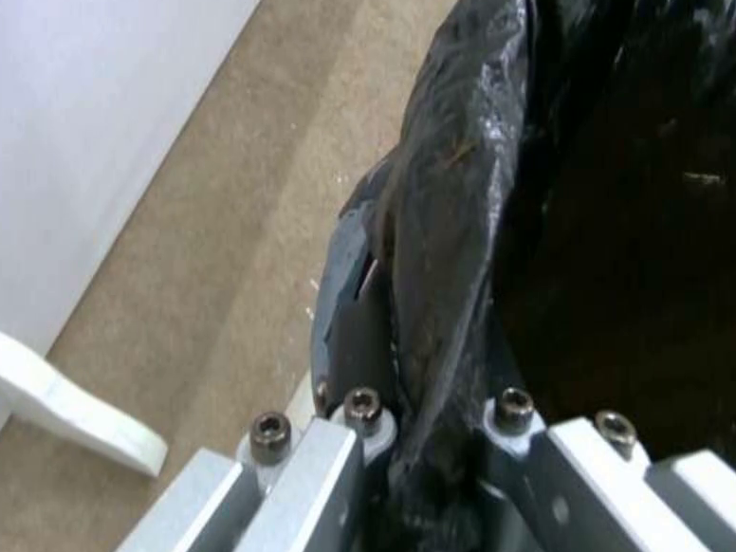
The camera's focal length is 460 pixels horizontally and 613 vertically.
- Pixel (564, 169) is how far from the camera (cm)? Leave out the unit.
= 17.2
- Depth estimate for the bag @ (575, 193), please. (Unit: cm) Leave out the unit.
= 17.9
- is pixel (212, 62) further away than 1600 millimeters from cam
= no
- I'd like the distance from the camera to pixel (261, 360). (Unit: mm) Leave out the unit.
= 528
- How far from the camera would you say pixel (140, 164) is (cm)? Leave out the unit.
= 52.3
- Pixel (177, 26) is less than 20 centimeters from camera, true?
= no
